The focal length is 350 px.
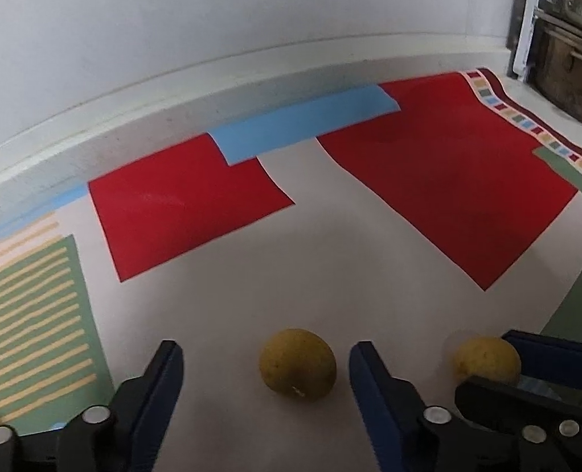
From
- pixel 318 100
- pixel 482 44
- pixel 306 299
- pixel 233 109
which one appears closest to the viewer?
pixel 306 299

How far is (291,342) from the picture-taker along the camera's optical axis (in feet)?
0.38

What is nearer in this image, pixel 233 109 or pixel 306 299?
pixel 306 299

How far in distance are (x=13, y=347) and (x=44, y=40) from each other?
0.583 ft

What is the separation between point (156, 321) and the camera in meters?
0.15

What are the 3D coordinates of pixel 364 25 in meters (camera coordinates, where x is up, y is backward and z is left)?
(0.193, -0.274, -0.070)

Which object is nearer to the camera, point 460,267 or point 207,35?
point 460,267

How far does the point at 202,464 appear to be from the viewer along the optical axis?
0.10 meters

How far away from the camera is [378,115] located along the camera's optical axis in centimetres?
26.0

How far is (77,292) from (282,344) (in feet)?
0.37

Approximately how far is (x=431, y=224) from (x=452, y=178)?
0.05 m

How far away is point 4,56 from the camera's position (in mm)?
135

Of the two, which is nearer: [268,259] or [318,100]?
[268,259]

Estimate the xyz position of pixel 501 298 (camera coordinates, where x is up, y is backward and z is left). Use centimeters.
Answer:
(-3.0, -15.5, -10.9)

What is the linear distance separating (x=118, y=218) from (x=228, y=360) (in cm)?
10.9

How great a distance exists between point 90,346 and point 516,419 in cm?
17.4

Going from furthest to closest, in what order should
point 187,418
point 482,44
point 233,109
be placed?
1. point 482,44
2. point 233,109
3. point 187,418

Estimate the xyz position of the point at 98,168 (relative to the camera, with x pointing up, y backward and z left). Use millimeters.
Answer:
(47, -203, 126)

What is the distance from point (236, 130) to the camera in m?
0.23

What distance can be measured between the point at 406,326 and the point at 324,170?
0.12 metres

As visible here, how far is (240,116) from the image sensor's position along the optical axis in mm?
242

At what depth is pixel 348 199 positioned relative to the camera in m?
0.20

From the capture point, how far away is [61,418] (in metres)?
0.11
